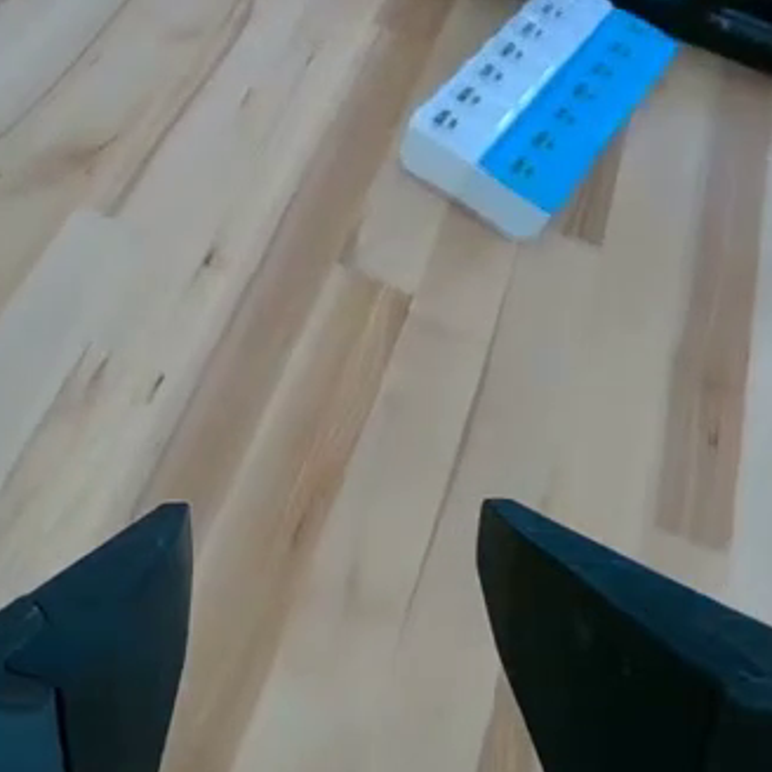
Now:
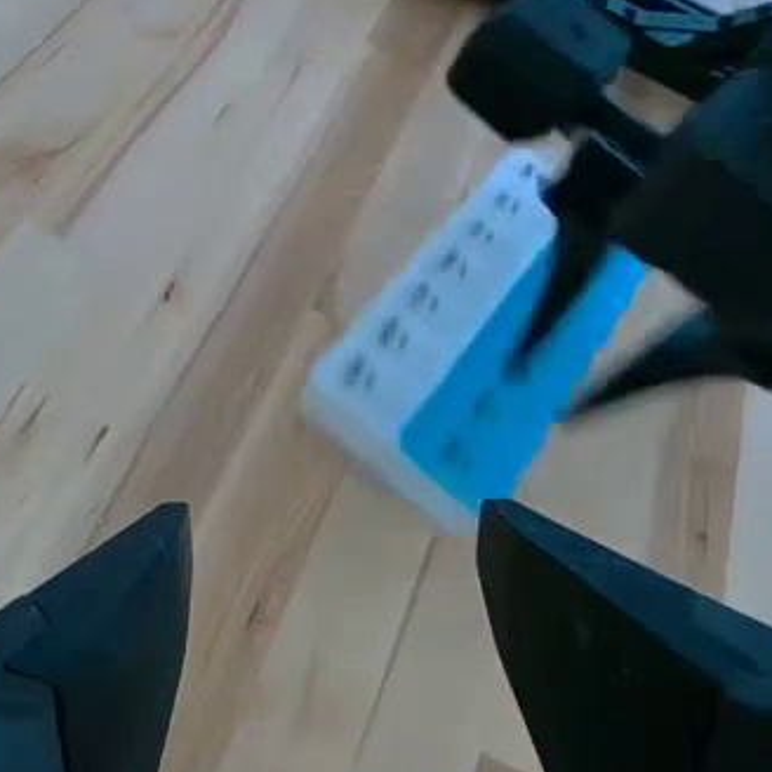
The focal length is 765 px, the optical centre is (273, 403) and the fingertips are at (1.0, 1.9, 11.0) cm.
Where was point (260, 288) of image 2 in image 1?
[289, 247]
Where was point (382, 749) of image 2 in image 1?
[420, 634]
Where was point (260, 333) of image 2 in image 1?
[292, 285]
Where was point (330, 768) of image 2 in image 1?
[375, 653]
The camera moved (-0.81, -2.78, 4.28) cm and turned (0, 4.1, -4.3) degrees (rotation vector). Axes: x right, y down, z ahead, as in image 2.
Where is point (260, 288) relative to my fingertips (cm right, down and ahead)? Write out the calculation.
Match in image 1: (289, 247)
Lens distortion: small
With the camera's turn undone = (289, 247) rotated by (0, -4.1, 4.3) degrees = (246, 247)
Shift in y = 247 - 288 = -41 px
Pixels from centre = 247 - 403 = -156 px
Depth = (focal length * move down - pixels from centre * move ahead) / shift = (765 * (-2.78) - (-156) * 4.28) / (-41) = (-2126.7 - (-667.68)) / (-41) = -1459.02 / (-41) = 35.6 cm
Right of the camera = (x - centre x) * depth / focal length = (260 - 273) * 35.6 / 765 = -0.6 cm
Down from the camera = (y - centre y) * depth / focal length = (288 - 403) * 35.6 / 765 = -5.4 cm
From the fingertips = (right, down, depth) - fingertips = (-0.6, -5.4, 35.6) - (1.0, 1.9, 11.0) = (-1.6, -7.3, 24.6) cm
If I closed now, would that point be between the fingertips? no
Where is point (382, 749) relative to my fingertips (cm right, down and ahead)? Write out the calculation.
Match in image 1: (420, 634)
Lens distortion: small
With the camera's turn undone = (420, 634) rotated by (0, -4.1, 4.3) degrees = (346, 640)
Shift in y = 640 - 749 = -109 px
Pixels from centre = 640 - 403 = 237 px
Depth = (focal length * move down - pixels from centre * move ahead) / shift = (765 * (-2.78) - 237 * 4.28) / (-109) = (-2126.7 - 1014.36) / (-109) = -3141.06 / (-109) = 28.8 cm
Right of the camera = (x - centre x) * depth / focal length = (382 - 273) * 28.8 / 765 = 4.1 cm
Down from the camera = (y - centre y) * depth / focal length = (749 - 403) * 28.8 / 765 = 13.0 cm
From the fingertips = (right, down, depth) - fingertips = (4.1, 13.0, 28.8) - (1.0, 1.9, 11.0) = (3.1, 11.1, 17.8) cm
If I closed now, would that point be between the fingertips? no
